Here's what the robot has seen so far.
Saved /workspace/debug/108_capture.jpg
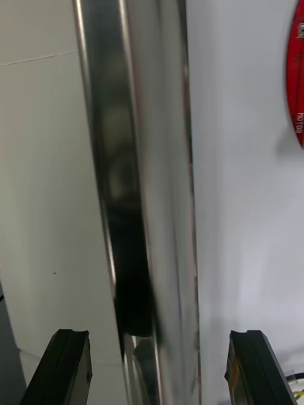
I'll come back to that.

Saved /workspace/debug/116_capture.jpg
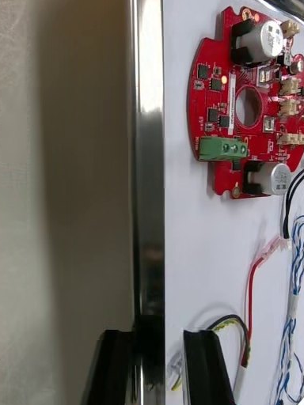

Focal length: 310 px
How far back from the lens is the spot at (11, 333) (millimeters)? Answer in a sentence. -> The spot at (11, 333) is at a depth of 126mm.
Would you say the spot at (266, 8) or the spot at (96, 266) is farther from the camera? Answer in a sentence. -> Checking the spot at (266, 8) against the spot at (96, 266), the farther from the camera turns out to be the spot at (266, 8).
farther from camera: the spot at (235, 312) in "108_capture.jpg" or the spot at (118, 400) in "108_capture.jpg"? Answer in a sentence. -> Of the spot at (235, 312) in "108_capture.jpg" and the spot at (118, 400) in "108_capture.jpg", the more distant from the viewpoint is the spot at (118, 400) in "108_capture.jpg".
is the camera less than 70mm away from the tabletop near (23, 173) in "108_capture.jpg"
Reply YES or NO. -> NO
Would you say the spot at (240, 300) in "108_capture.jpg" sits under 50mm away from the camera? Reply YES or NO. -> NO
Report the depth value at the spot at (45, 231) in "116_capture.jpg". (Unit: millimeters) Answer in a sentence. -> From where the picture was taken, the spot at (45, 231) in "116_capture.jpg" is about 127mm away.
